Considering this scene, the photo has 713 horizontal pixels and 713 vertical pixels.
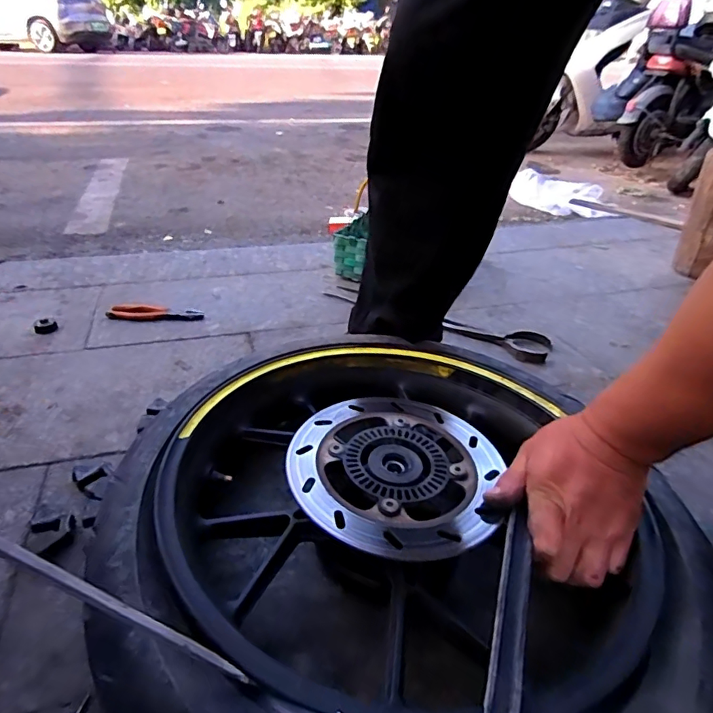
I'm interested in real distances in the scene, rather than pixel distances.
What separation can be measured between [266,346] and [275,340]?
1.04 inches

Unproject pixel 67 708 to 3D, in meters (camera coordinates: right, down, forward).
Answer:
(-0.243, 0.293, 0.392)

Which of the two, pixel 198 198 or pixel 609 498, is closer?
pixel 609 498

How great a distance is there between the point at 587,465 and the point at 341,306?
0.708m

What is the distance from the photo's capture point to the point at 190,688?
0.298 m

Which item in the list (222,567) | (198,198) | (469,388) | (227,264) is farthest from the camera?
(198,198)

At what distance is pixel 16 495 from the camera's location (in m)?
0.565

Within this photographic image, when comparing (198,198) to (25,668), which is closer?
(25,668)

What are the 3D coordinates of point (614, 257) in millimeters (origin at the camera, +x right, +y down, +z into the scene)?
(702, -276, 1388)

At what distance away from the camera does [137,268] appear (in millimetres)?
1199

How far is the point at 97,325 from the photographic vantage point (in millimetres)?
941

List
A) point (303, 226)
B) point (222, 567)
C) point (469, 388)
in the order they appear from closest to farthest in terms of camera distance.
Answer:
point (222, 567) < point (469, 388) < point (303, 226)

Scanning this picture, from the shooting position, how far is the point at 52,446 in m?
0.647

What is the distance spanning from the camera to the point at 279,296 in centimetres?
110.9

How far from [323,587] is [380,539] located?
0.136m

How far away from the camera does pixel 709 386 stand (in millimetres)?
330

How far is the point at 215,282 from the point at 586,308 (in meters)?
0.864

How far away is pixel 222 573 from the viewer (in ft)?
1.658

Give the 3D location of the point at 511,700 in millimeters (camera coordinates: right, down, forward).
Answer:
(93, 210, 311)

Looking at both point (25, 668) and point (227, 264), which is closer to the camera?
point (25, 668)

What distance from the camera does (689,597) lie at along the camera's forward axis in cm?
39.9

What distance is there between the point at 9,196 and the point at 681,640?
267.8 cm

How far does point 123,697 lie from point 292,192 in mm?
2197
